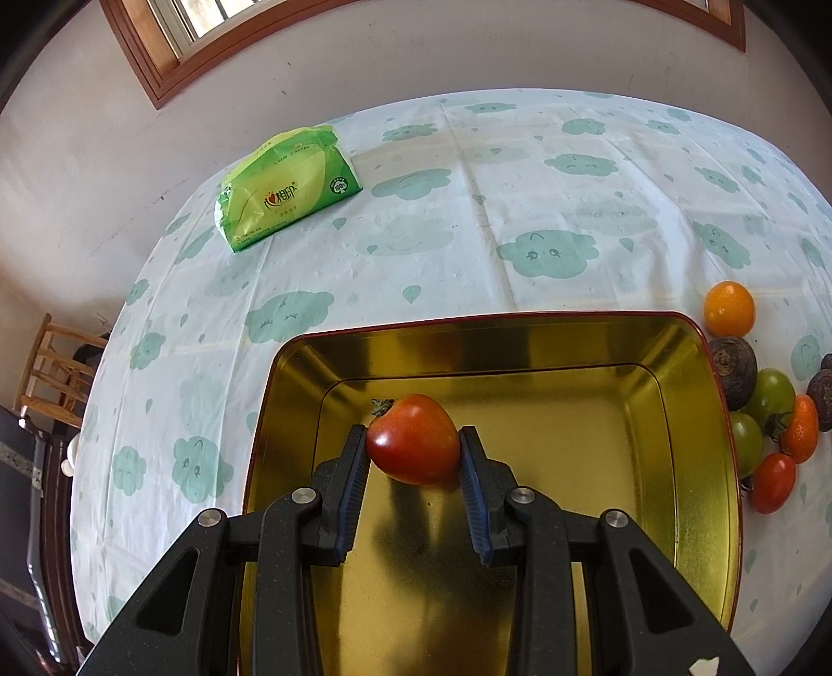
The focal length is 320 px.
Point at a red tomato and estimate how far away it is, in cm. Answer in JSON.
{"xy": [411, 442], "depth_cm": 10.3}
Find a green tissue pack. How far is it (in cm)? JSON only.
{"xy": [299, 172], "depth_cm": 22.5}
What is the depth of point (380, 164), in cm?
27.8
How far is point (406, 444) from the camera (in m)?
0.10
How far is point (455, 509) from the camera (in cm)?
12.6
